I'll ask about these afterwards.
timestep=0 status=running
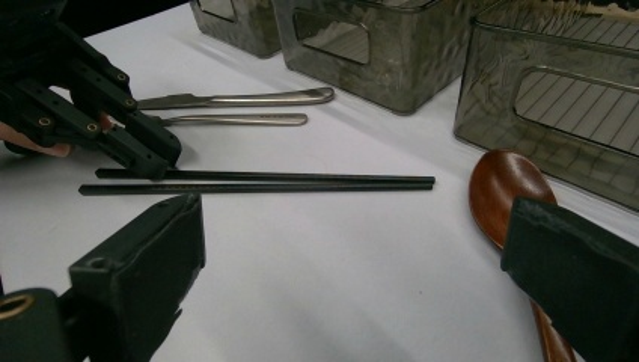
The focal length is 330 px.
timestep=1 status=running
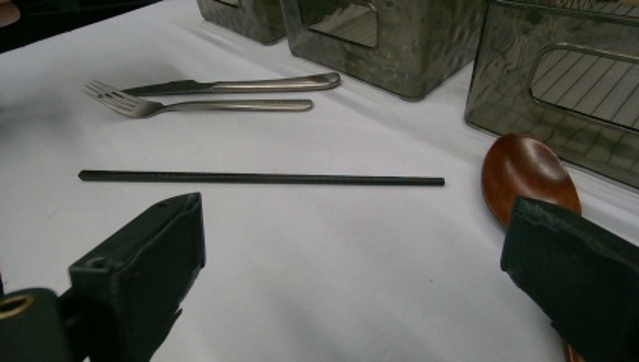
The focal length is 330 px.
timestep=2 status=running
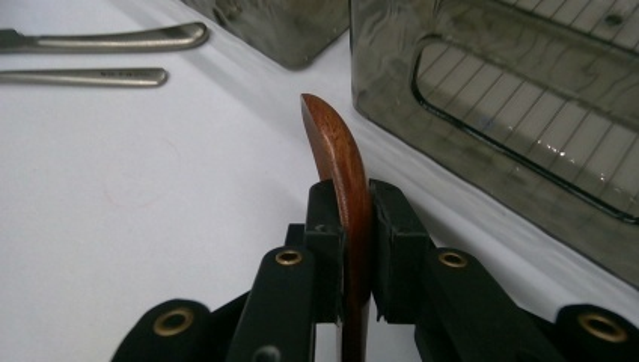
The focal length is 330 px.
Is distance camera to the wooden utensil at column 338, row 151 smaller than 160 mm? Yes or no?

yes

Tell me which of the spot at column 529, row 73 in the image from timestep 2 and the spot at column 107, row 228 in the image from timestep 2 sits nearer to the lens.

The spot at column 529, row 73 in the image from timestep 2 is closer.

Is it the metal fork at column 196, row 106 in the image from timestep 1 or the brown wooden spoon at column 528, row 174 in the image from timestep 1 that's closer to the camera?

That would be the brown wooden spoon.

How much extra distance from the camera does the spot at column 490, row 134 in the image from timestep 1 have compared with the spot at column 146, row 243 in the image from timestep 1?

The spot at column 490, row 134 in the image from timestep 1 is farther by 143 mm.

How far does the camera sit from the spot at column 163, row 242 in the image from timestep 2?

Its depth is about 144 mm.

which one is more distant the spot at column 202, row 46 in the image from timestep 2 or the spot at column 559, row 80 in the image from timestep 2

It would be the spot at column 202, row 46 in the image from timestep 2.

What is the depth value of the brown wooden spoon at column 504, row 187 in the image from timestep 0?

168 mm or so.

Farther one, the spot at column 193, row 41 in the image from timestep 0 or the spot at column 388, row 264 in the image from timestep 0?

I'd go with the spot at column 193, row 41 in the image from timestep 0.

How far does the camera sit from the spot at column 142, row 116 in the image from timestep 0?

About 229 mm from the camera.

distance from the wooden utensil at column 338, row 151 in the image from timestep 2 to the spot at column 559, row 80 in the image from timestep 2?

It comes to 59 mm.

